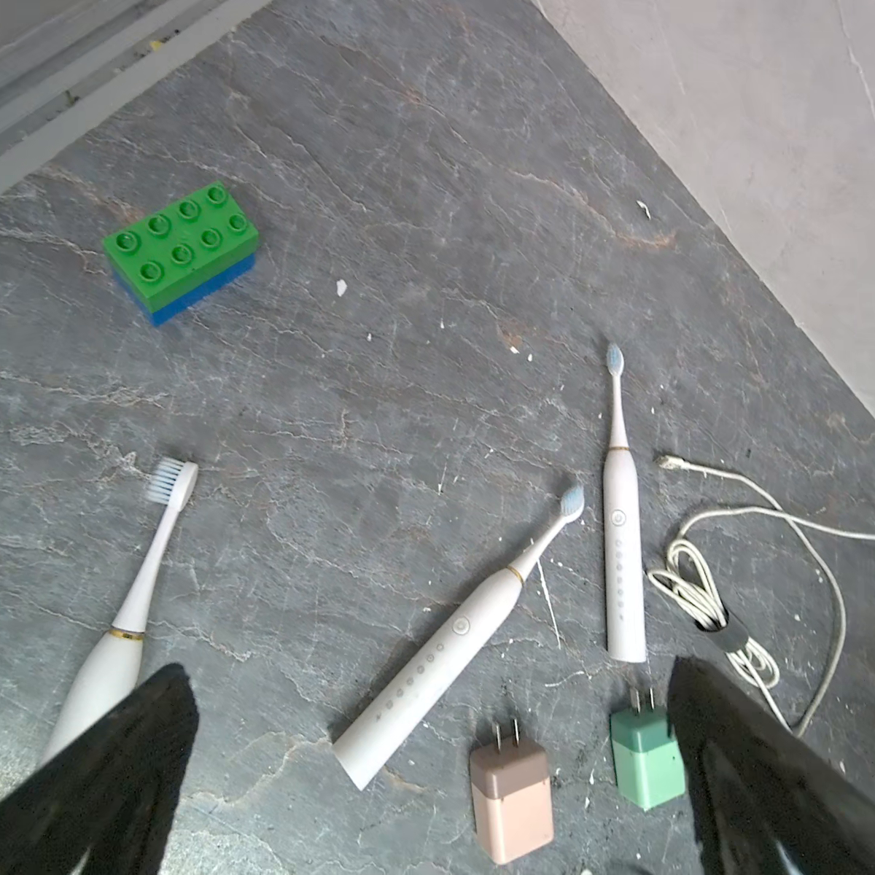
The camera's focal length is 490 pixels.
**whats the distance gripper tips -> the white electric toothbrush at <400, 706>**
18.7 centimetres

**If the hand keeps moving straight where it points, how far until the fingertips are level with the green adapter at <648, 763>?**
12.2 centimetres

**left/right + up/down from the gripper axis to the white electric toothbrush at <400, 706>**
Left: 1.8 centimetres, down: 15.4 centimetres

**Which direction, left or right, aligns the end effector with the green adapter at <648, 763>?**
Right

